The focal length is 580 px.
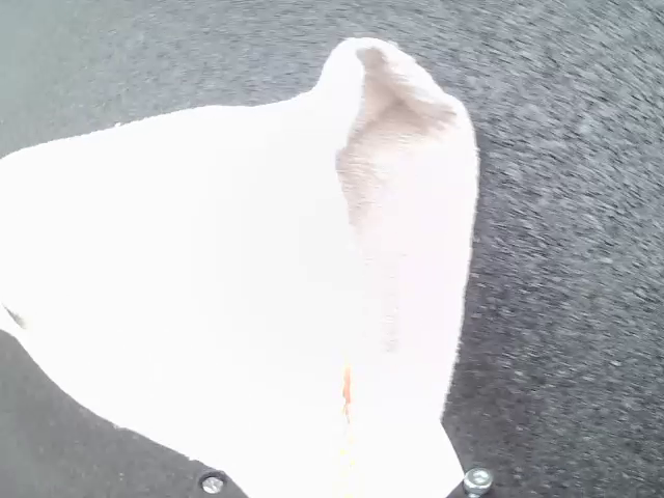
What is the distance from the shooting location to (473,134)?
159 millimetres

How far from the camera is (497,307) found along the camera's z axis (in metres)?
0.15

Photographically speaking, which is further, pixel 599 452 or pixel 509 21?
pixel 509 21

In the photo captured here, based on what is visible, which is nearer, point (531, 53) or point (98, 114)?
point (531, 53)

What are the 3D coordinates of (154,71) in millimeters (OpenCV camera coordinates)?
(-93, -94, 259)

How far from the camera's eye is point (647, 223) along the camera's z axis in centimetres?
13.1

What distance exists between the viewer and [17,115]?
372mm

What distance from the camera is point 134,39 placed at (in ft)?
0.91

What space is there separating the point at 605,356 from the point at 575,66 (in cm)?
8.3

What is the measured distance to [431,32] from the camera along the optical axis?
0.17 m

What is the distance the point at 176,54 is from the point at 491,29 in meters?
0.16

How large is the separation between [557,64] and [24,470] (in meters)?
0.40

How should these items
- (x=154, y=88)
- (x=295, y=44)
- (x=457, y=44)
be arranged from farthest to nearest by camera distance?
(x=154, y=88) > (x=295, y=44) > (x=457, y=44)

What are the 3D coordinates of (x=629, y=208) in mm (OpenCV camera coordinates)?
(77, -14, 135)

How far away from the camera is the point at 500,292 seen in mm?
154

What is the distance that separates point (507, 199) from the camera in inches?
6.11

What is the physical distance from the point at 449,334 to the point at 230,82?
0.14 m
